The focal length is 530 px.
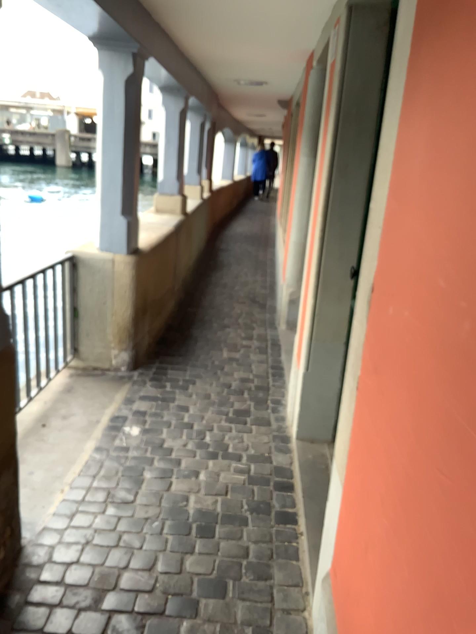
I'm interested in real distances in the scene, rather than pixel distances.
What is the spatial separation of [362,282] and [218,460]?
139cm

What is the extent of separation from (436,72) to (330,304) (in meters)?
1.56

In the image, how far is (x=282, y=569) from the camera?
5.99 ft

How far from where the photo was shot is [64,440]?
2.55 meters

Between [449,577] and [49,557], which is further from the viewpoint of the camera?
[49,557]

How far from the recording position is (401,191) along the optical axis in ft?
3.31

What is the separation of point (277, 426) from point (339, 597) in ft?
5.21

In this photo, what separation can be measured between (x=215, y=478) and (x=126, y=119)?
1.98 m

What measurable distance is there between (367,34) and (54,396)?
7.77ft

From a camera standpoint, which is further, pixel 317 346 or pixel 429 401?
pixel 317 346

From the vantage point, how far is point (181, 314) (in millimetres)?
4602

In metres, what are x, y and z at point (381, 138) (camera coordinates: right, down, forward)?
(0.40, -0.48, 1.49)

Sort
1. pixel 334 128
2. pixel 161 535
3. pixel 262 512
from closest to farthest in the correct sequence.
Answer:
1. pixel 161 535
2. pixel 262 512
3. pixel 334 128

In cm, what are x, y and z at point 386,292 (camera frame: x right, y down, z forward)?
(30, -4, 106)

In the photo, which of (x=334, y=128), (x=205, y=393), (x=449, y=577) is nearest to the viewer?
(x=449, y=577)

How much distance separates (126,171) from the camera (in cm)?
307

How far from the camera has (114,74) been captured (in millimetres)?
2896

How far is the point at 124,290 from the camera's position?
322cm

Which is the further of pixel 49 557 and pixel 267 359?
pixel 267 359

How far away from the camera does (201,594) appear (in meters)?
1.70

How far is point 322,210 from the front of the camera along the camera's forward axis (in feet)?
7.61

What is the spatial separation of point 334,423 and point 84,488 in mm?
1135

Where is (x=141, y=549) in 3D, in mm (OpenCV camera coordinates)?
(-336, 843, 1873)
